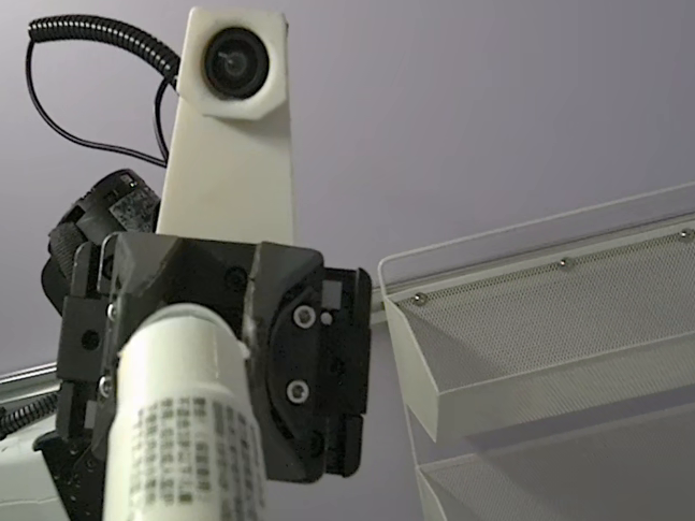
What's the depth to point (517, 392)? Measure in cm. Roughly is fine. 64cm
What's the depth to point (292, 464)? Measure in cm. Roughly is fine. 22cm
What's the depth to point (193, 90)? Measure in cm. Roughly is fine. 23cm
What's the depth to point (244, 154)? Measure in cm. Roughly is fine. 25cm
